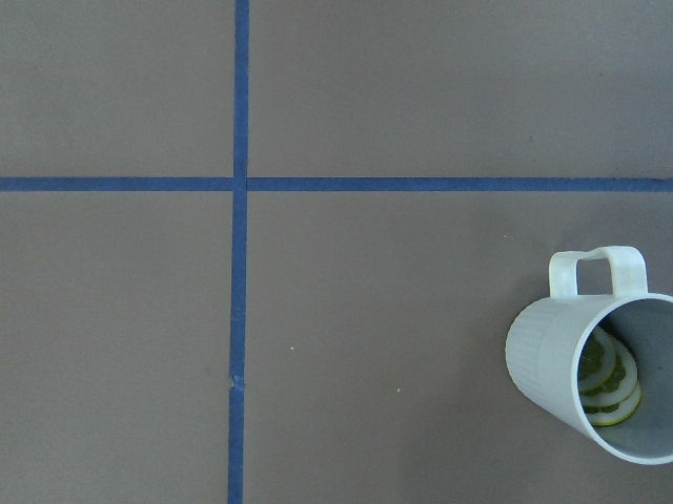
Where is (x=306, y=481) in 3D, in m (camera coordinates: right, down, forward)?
(-0.021, 0.153, 0.329)

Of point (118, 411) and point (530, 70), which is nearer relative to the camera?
point (118, 411)

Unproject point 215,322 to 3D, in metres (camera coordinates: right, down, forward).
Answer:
(-0.083, 0.046, 0.333)

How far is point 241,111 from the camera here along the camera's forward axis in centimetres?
34.2

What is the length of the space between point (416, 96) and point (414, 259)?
0.117 meters

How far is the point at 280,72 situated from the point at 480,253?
0.190m

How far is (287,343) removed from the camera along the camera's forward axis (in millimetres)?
334

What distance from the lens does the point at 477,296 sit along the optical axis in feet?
1.118

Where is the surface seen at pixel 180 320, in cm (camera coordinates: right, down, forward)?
(-10.6, 4.5, 33.3)

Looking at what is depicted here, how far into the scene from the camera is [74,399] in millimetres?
327

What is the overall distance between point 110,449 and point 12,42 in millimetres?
290

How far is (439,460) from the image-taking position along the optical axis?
0.333 metres

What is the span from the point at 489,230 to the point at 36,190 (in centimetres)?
31.4

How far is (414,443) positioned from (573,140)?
241mm

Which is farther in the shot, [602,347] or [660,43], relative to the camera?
[660,43]

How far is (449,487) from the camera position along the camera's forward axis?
13.08 inches

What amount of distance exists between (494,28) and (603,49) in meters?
0.081

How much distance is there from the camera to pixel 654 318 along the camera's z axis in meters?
0.283

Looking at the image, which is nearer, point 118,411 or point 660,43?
point 118,411

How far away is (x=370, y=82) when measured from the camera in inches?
13.65

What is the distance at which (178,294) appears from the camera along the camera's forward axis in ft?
1.095
